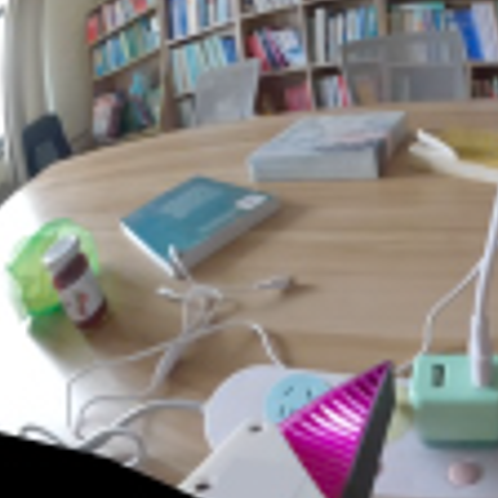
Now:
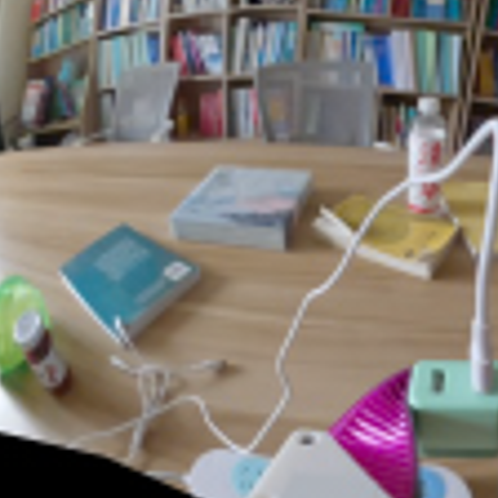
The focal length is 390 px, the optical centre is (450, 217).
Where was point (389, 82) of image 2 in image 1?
[478, 55]
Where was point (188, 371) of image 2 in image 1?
[248, 292]
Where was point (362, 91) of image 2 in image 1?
[451, 66]
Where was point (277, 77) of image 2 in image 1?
[363, 59]
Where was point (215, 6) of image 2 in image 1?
[288, 1]
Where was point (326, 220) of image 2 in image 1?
[424, 144]
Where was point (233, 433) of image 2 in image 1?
[290, 357]
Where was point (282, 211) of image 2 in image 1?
[373, 139]
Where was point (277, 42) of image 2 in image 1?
[358, 27]
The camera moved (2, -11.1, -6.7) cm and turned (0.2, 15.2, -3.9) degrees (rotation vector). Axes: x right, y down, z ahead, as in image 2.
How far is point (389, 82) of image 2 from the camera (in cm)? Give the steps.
Match in image 1: (478, 55)
Lens distortion: too large to triangulate
Depth by eye: about 176.0 cm
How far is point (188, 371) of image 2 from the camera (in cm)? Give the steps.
Match in image 1: (248, 292)
Lens distortion: too large to triangulate
Depth by eye: about 32.3 cm
